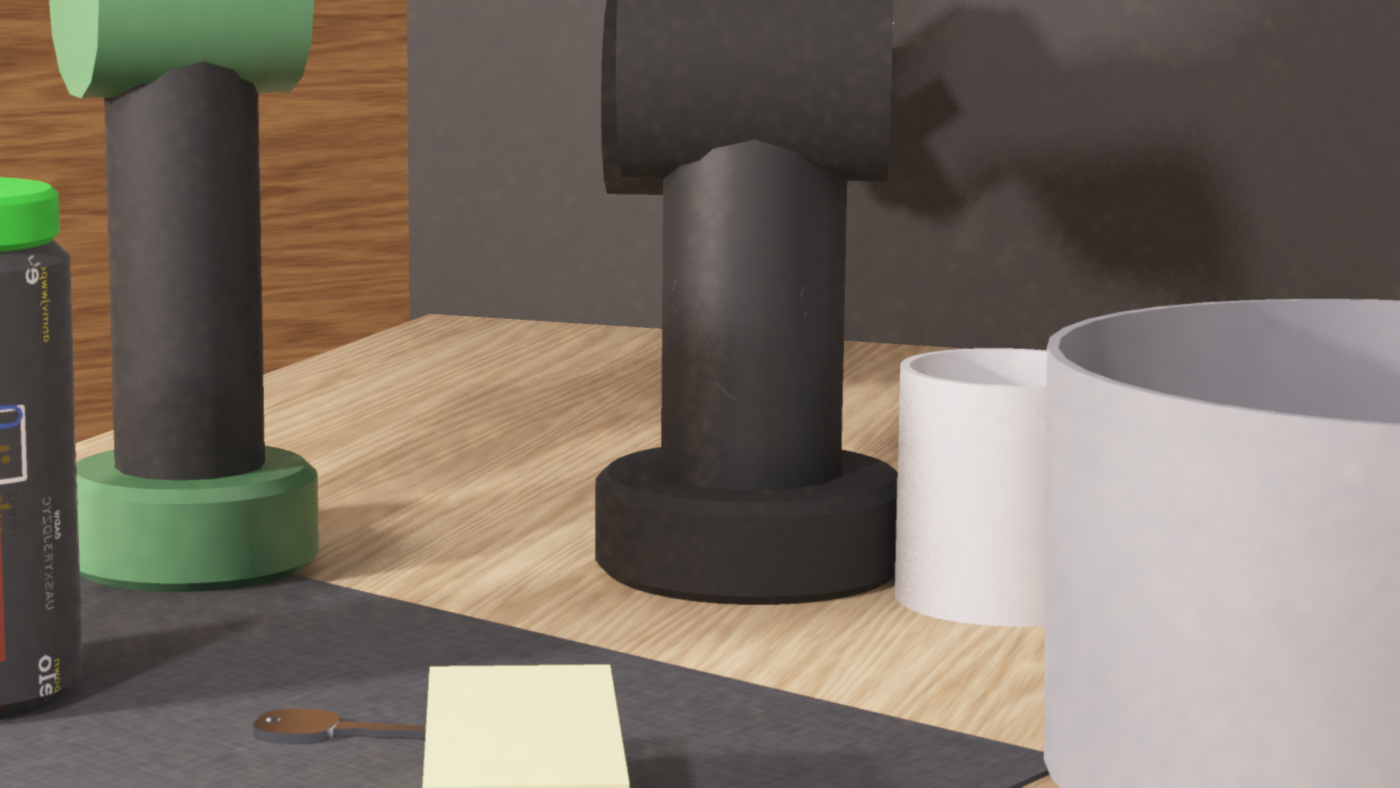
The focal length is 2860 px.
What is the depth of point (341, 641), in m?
0.898
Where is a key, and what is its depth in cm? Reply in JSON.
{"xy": [322, 727], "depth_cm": 79.9}
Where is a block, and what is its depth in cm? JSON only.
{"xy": [523, 728], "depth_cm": 70.8}
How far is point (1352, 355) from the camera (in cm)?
85.7
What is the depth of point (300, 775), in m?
0.768
